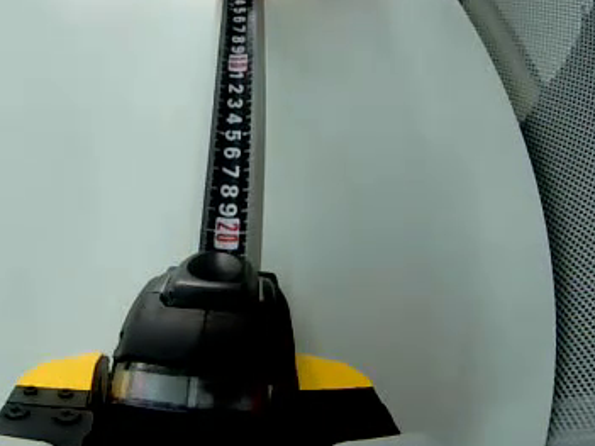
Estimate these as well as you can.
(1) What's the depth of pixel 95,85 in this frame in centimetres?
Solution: 19 centimeters
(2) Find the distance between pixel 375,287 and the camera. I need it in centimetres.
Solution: 17 centimeters
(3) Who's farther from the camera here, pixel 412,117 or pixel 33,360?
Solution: Pixel 412,117
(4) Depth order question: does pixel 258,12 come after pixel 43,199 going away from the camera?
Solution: Yes
